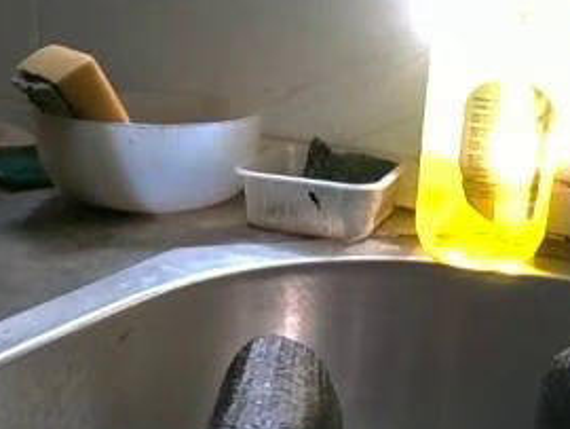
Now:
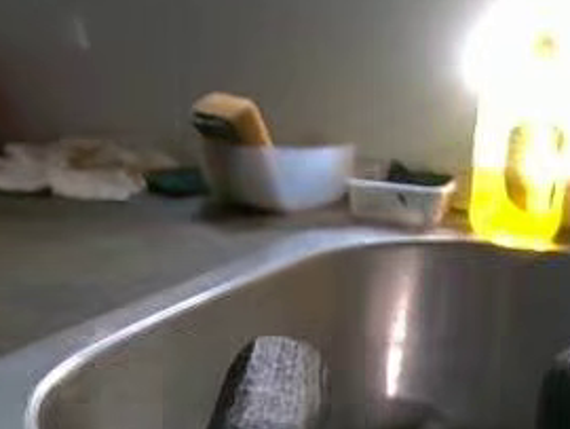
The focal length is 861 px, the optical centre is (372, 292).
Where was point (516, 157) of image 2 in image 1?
[477, 138]
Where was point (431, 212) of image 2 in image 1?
[357, 219]
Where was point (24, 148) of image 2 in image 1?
out of view
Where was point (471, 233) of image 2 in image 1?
[416, 250]
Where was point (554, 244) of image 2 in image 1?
[535, 267]
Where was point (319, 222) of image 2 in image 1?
[202, 231]
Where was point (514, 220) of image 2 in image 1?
[476, 232]
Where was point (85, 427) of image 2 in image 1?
out of view
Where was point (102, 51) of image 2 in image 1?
out of view
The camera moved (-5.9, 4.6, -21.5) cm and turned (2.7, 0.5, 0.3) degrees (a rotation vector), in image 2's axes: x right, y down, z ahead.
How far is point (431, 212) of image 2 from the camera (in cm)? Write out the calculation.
Same point in image 1: (357, 219)
Lens distortion: small
Without the rotation = (357, 219) rotated by (-2.7, -0.5, -0.3) degrees = (349, 260)
Parallax in x = 349 - 431 = -82 px
Pixels from centre = 349 - 372 = -23 px
Depth = (focal length * move right - pixels from centre * move ahead) / parallax = (861 * (-5.9) - (-23) * (-21.5)) / (-82) = (-5079.9 - 494.5) / (-82) = -5574.4 / (-82) = 68.0 cm
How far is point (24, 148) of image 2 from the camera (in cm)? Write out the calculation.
Same point in image 1: out of view, so can't triangulate
Depth by eye ≈ 87.6 cm
